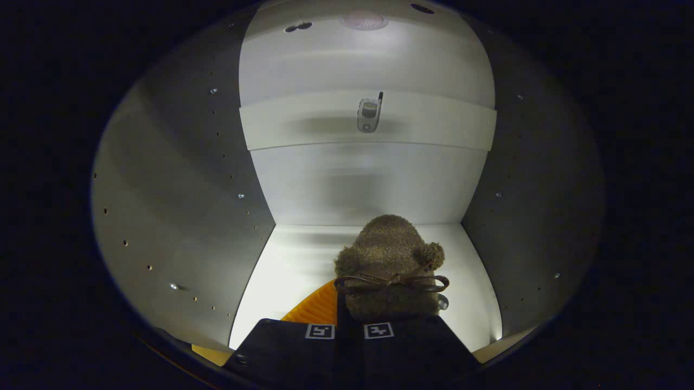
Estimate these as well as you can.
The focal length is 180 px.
From this vantage point, how far off is the spot at (368,179) in metres? Leave out the unit. 0.219
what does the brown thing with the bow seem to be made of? Fuzzy, plush-like fabric
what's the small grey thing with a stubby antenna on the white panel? It looks like a mobile phone, or a flat picture of one.
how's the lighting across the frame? The white surface at the bottom is brightly lit, while the side walls are dim and the frame corners are black.
From where the camera is, is the thin dark bow at (391,281) the more distant one compared to the spot at (282,271)? True or false? False
How far is the spot at pixel (483,301) from where the picture was taken in metres? Leave out the unit. 0.141
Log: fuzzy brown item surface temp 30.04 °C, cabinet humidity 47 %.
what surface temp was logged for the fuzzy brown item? The fuzzy brown item was logged at 30.04 °C.
